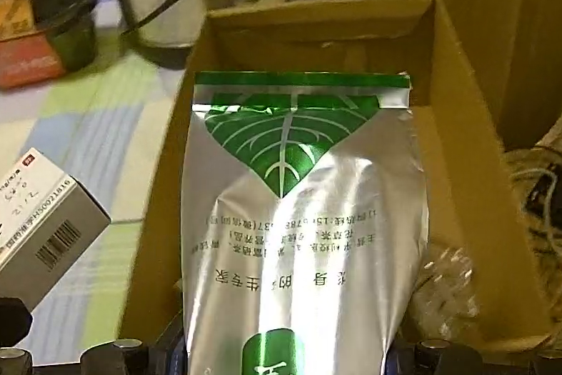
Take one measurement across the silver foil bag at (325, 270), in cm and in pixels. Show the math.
True size ≈ 5.5 cm
Endpoints: (182, 269), (416, 271)
Size in pixels = √((416 - 182)² + (271 - 269)²) = 234 px
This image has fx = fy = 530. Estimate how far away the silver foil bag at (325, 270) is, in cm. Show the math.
Distance = focal length × true size / size in pixels = 530 × 5.5 / 234 = 12.5 cm
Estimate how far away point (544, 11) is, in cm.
82.9
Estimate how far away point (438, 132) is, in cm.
50.7
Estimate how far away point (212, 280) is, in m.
0.123
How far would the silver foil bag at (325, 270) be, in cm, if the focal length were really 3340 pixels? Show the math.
Distance = focal length × true size / size in pixels = 3340 × 5.5 / 234 = 78.5 cm
